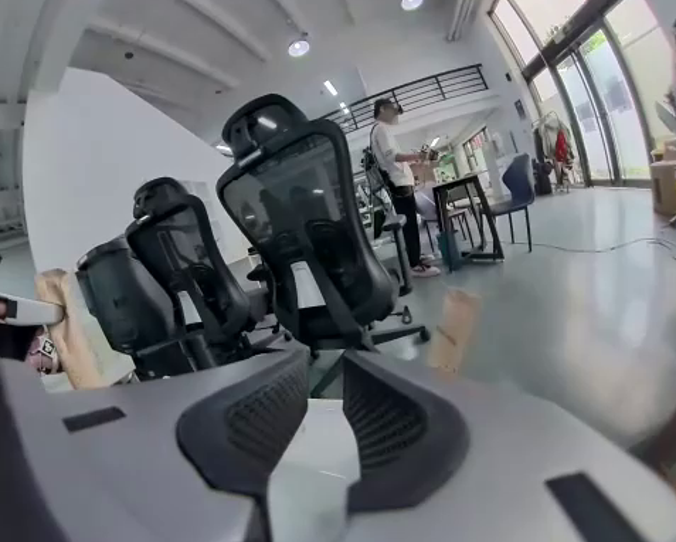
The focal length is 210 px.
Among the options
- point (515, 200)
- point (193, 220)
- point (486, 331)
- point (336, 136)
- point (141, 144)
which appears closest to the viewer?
point (336, 136)

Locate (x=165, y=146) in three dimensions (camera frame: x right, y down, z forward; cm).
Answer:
(-253.3, -177.4, 225.6)

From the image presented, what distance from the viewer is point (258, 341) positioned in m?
1.297

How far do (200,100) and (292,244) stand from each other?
706.1 cm

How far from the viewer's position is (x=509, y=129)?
3.488 meters

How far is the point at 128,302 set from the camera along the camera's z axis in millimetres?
873

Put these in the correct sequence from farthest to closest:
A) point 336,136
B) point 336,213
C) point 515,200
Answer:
1. point 515,200
2. point 336,213
3. point 336,136

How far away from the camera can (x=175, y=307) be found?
2.997 feet

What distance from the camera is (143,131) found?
1.914 meters

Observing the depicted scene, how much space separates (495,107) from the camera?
3551mm

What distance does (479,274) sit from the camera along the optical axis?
1531 millimetres

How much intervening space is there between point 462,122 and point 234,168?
6.181 meters

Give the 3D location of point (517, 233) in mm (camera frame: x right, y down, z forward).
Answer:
(1944, -358, 1913)

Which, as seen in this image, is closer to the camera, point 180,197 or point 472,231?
point 180,197

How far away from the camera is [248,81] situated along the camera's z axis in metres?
4.263

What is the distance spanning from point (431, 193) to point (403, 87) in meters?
4.239

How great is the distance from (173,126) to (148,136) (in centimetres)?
67.9

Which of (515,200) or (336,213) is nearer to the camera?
(336,213)

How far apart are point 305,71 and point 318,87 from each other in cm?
55.7

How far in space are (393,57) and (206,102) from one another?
537.3 cm

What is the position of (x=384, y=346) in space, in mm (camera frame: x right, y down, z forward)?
(252, 409, 1123)

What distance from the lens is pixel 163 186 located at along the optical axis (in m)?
0.691

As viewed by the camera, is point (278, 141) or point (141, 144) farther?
point (141, 144)
